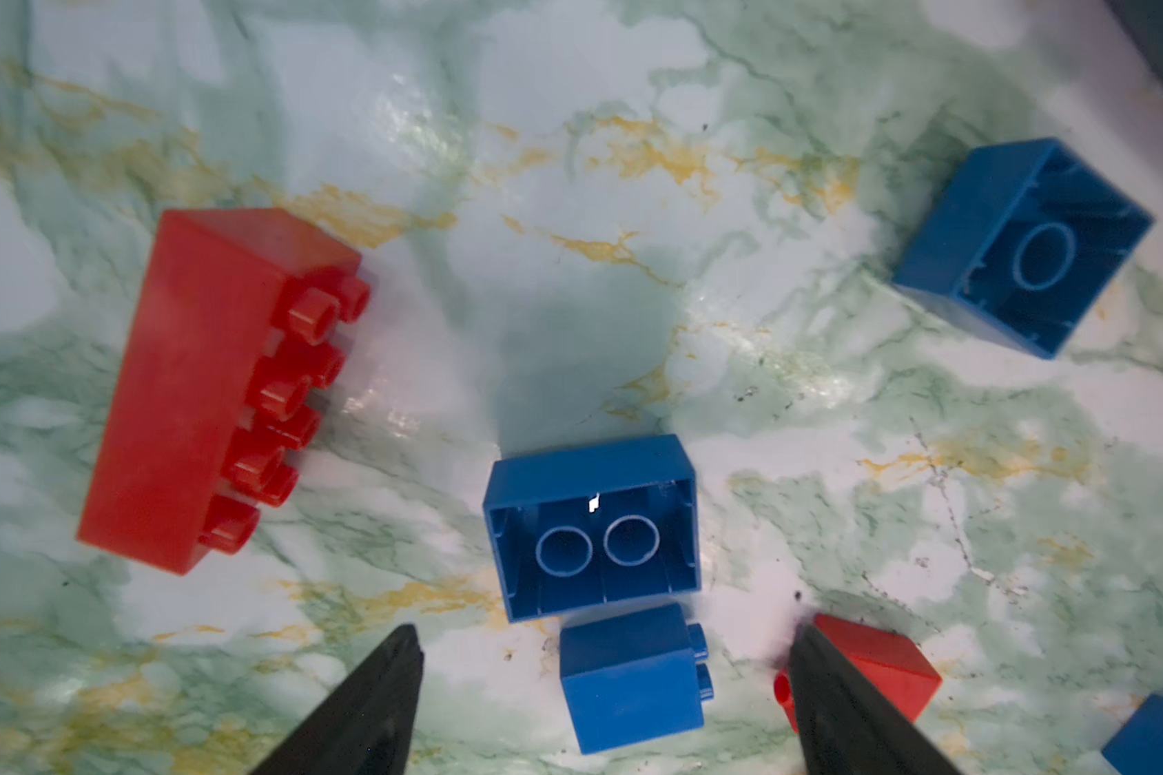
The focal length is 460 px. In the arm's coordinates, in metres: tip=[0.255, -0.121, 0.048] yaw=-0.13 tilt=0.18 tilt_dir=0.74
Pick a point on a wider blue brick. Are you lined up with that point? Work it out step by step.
Wider blue brick: pixel (593, 525)
Where the gripper would land: (586, 570)
Error right in the image ≈ 0.003 m
Error up in the image ≈ 0.009 m
Image right, in the arm's axes = (cos(yaw), sin(yaw)) = (cos(-0.13), sin(-0.13)) = (0.992, -0.130)
Image up, in the arm's axes = (-sin(yaw), cos(yaw)) = (0.130, 0.992)
Move = error right × image right + error up × image up = 0.003 × (0.992, -0.130) + 0.009 × (0.130, 0.992) = (0.004, 0.009) m
New position = tip + move = (0.255, -0.121) + (0.004, 0.009) = (0.259, -0.112) m
Length of the move = √(0.004² + 0.009²) = 0.010 m
Lined up (within 0.02 m)? 0.010 < 0.02, so yes
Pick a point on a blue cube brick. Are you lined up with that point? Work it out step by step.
Blue cube brick: pixel (1022, 246)
Where the gripper would land: (586, 570)
Error right in the image ≈ 0.092 m
Error up in the image ≈ 0.073 m
Image right, in the arm's axes = (cos(yaw), sin(yaw)) = (cos(-0.13), sin(-0.13)) = (0.992, -0.130)
Image up, in the arm's axes = (-sin(yaw), cos(yaw)) = (0.130, 0.992)
Move = error right × image right + error up × image up = 0.092 × (0.992, -0.130) + 0.073 × (0.130, 0.992) = (0.101, 0.060) m
New position = tip + move = (0.255, -0.121) + (0.101, 0.060) = (0.356, -0.061) m
Length of the move = √(0.101² + 0.060²) = 0.117 m
Lined up (within 0.02 m)? 0.117 ≥ 0.02, so no
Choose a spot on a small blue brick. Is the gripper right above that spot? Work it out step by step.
Small blue brick: pixel (631, 680)
Where the gripper would land: (586, 570)
Error right in the image ≈ 0.013 m
Error up in the image ≈ -0.040 m
Image right, in the arm's axes = (cos(yaw), sin(yaw)) = (cos(-0.13), sin(-0.13)) = (0.992, -0.130)
Image up, in the arm's axes = (-sin(yaw), cos(yaw)) = (0.130, 0.992)
Move = error right × image right + error up × image up = 0.013 × (0.992, -0.130) + (-0.040) × (0.130, 0.992) = (0.008, -0.041) m
New position = tip + move = (0.255, -0.121) + (0.008, -0.041) = (0.263, -0.162) m
Length of the move = √(0.008² + (-0.041)²) = 0.042 m
Lined up (within 0.02 m)? 0.042 ≥ 0.02, so no
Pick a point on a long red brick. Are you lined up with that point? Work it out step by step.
Long red brick: pixel (213, 386)
Where the gripper would land: (586, 570)
Error right in the image ≈ -0.067 m
Error up in the image ≈ 0.051 m
Image right, in the arm's axes = (cos(yaw), sin(yaw)) = (cos(-0.13), sin(-0.13)) = (0.992, -0.130)
Image up, in the arm's axes = (-sin(yaw), cos(yaw)) = (0.130, 0.992)
Move = error right × image right + error up × image up = -0.067 × (0.992, -0.130) + 0.051 × (0.130, 0.992) = (-0.060, 0.059) m
New position = tip + move = (0.255, -0.121) + (-0.060, 0.059) = (0.195, -0.062) m
Length of the move = √((-0.060)² + 0.059²) = 0.084 m
Lined up (within 0.02 m)? 0.084 ≥ 0.02, so no
